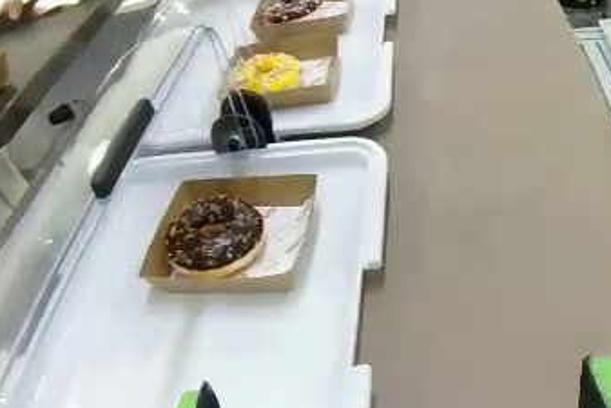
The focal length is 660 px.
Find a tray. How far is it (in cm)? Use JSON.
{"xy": [118, 345], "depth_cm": 53.2}
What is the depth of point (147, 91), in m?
0.469
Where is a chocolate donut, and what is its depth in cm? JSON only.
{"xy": [216, 233], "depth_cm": 57.5}
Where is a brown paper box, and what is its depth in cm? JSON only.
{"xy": [276, 191], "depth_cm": 62.8}
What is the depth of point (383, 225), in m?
0.561
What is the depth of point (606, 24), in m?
1.103
